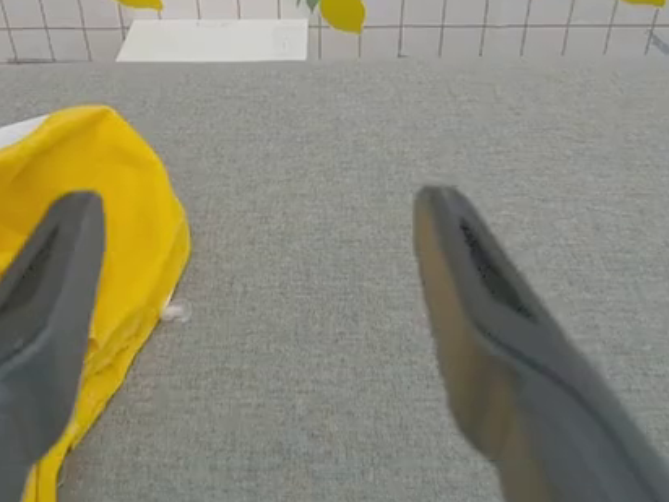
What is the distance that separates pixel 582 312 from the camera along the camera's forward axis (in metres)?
0.29

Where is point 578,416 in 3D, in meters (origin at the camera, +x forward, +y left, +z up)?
(0.080, -0.023, -0.015)

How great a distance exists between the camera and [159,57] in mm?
894

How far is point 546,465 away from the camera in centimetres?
7.8

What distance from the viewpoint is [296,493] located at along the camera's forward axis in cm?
24.1

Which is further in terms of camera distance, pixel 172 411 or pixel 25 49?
pixel 25 49

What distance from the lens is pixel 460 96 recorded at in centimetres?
41.0

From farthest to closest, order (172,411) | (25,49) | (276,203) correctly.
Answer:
1. (25,49)
2. (276,203)
3. (172,411)

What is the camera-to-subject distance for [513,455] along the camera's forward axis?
3.36 inches

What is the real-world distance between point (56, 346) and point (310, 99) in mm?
335

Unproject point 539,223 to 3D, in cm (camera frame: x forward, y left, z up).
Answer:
(32.9, -8.1, 1.2)

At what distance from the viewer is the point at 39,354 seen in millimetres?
81

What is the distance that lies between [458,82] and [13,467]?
377 mm

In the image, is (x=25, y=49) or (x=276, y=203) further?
(x=25, y=49)

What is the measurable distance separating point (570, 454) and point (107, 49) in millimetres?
983

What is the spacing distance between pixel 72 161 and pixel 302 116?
0.14 metres

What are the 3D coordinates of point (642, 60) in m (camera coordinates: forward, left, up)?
(0.452, -0.168, 0.106)

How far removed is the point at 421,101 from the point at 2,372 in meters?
0.35

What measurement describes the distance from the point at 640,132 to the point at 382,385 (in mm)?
197

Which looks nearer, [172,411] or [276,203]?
[172,411]

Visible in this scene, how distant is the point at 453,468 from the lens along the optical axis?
249 millimetres

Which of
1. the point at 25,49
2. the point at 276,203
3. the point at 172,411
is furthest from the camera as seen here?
the point at 25,49

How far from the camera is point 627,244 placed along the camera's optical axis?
1.055 ft
